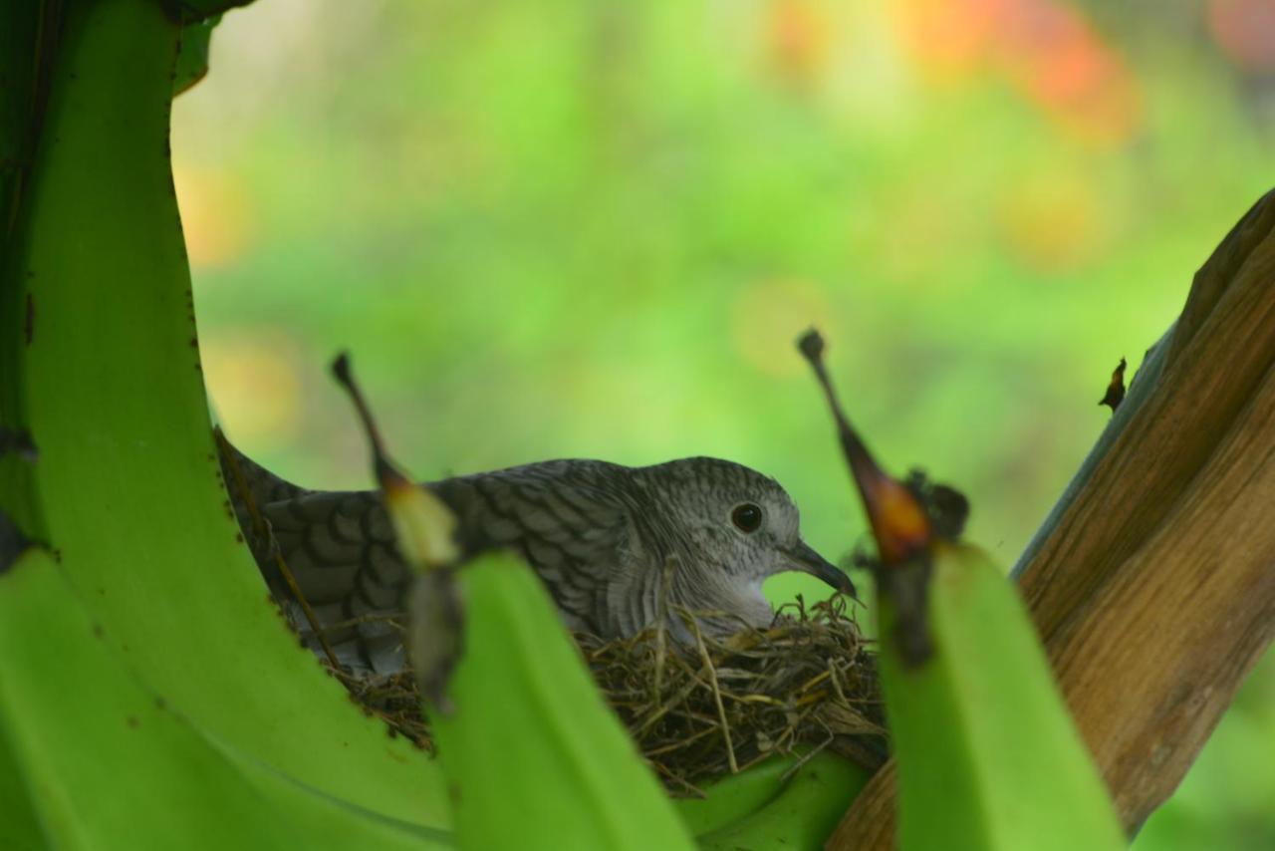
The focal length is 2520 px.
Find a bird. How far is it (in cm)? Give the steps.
Pixel: (558, 538)
Endpoints: (256, 554), (833, 564)
Apparent size = √((833 − 256)² + (564 − 554)²) = 577 px
Actual size ≈ 14.5 cm
Distance = focal length × actual size ÷ apparent size = 2520 × 14.5 ÷ 577 = 63.3 cm
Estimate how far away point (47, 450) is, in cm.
42.0
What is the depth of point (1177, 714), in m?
0.435
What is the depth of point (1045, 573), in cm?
47.2
